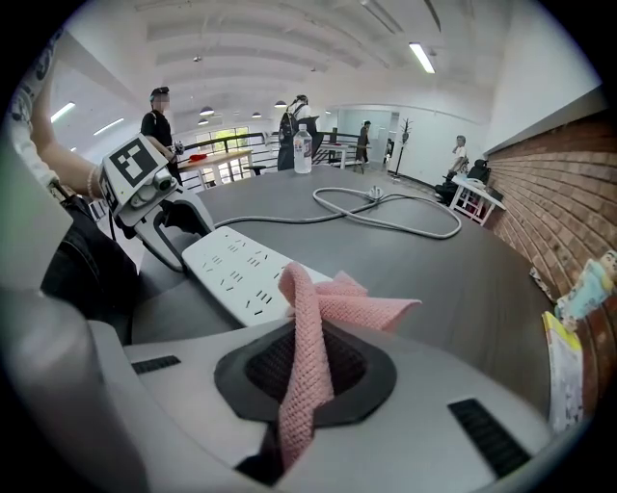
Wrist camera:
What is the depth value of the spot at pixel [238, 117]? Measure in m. In this image, the depth of the spot at pixel [238, 117] is roughly 3.708 m.
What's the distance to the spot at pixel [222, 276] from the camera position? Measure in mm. Relative to the camera, the spot at pixel [222, 276] sits at a depth of 145 mm.
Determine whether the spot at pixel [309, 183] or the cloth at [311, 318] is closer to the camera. Of the spot at pixel [309, 183] and the cloth at [311, 318], the lower depth value goes to the cloth at [311, 318].
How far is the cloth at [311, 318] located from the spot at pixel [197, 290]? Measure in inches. The segment joining the cloth at [311, 318] and the spot at pixel [197, 290] has a length of 6.7 in.
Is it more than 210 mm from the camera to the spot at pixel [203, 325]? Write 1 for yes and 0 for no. 0
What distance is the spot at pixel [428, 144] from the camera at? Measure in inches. The camera is separated from the spot at pixel [428, 144] by 118.1 in.
